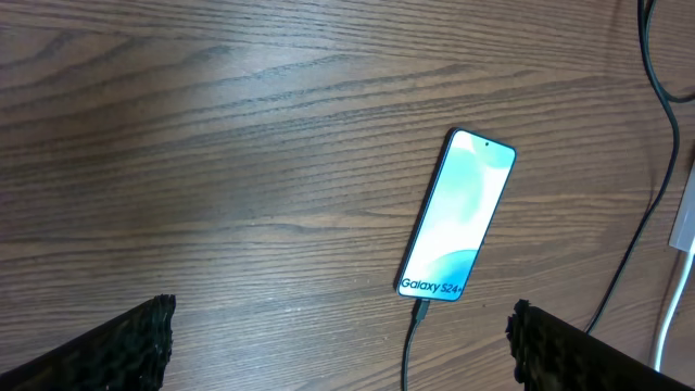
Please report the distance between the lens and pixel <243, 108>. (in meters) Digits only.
0.239
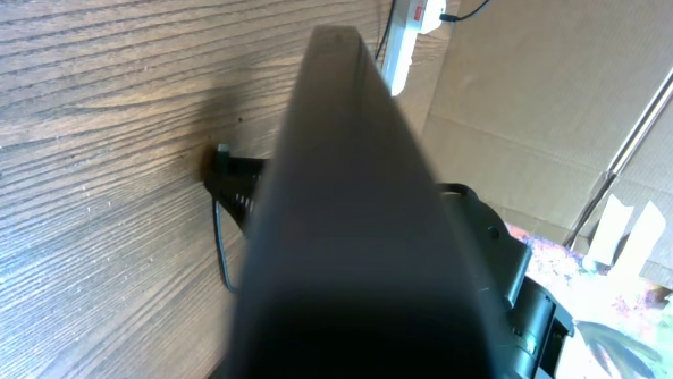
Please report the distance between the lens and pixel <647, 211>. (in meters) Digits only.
0.808
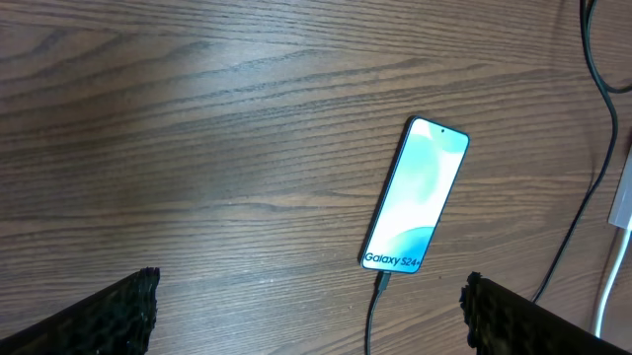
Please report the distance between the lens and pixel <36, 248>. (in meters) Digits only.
0.225
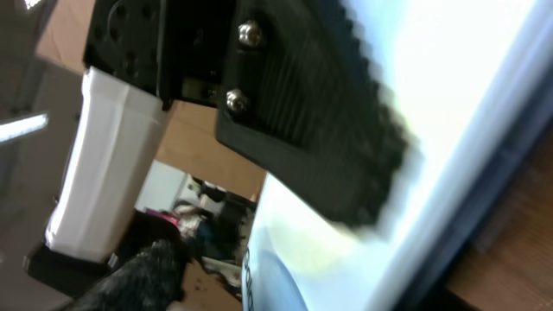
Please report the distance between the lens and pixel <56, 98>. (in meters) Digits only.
3.246
